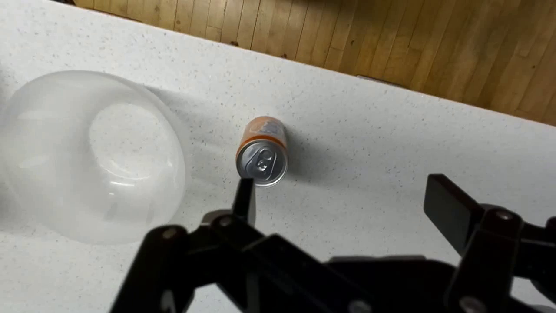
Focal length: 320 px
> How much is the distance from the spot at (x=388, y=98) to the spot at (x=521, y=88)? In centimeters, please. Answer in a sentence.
The spot at (x=388, y=98) and the spot at (x=521, y=88) are 121.2 centimeters apart.
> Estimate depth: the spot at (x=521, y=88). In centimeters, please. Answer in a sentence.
In this image, the depth of the spot at (x=521, y=88) is roughly 127.4 centimeters.
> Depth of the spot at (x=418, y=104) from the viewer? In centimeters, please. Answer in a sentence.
The camera is separated from the spot at (x=418, y=104) by 41.3 centimeters.
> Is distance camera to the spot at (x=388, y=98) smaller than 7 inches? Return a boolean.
False
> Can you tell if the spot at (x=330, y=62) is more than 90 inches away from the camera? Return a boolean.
False
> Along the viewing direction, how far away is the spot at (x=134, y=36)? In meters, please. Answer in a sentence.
Looking through the camera, the spot at (x=134, y=36) is about 0.381 meters away.
